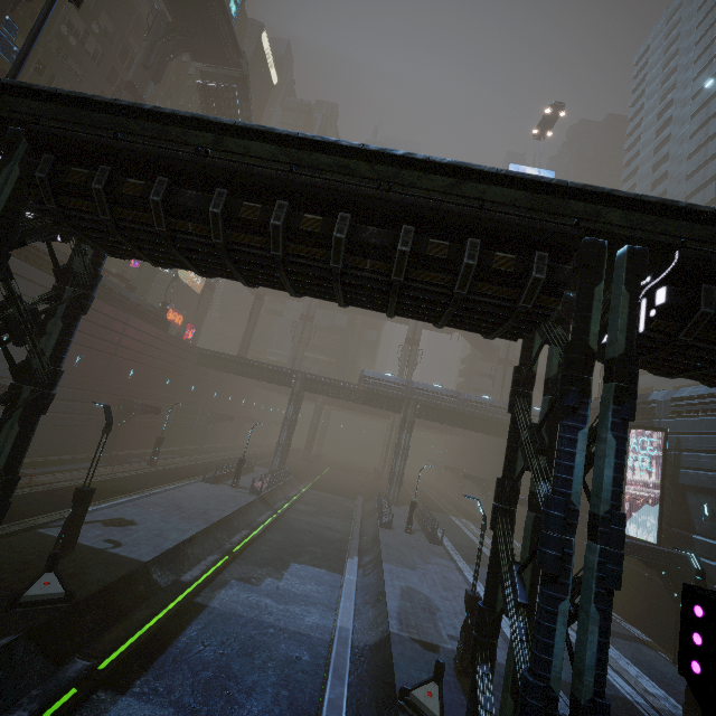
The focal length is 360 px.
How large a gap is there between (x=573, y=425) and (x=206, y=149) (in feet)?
30.6

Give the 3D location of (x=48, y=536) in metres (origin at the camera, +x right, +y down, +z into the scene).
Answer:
(-12.57, 7.25, 14.55)

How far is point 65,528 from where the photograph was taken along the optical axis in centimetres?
1320

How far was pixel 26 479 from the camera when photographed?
2036 centimetres

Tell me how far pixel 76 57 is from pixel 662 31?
81714mm

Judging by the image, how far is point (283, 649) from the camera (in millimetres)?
12852

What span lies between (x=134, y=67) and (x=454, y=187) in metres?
38.8

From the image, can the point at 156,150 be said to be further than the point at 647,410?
No

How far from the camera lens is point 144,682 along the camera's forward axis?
32.8ft

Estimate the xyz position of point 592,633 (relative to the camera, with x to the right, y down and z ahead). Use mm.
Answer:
(3992, 4697, 6098)

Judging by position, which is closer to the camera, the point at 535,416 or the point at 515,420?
the point at 515,420

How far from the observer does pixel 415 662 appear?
12070mm

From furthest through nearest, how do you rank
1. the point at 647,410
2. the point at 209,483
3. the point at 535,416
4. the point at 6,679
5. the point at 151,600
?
the point at 535,416 > the point at 209,483 > the point at 647,410 > the point at 151,600 > the point at 6,679

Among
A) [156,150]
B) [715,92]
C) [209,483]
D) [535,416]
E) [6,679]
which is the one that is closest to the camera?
[156,150]

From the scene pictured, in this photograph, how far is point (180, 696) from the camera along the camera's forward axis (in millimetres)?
9852

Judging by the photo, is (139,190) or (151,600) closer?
(139,190)

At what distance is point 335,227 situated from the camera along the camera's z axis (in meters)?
7.28

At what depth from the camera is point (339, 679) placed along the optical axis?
1092 cm

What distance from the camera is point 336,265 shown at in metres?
7.62

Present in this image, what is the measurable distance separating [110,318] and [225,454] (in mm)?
24079

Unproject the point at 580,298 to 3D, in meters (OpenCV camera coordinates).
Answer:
(4.59, -1.24, 7.40)

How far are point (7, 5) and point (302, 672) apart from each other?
3795cm

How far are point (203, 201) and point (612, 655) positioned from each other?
24054mm
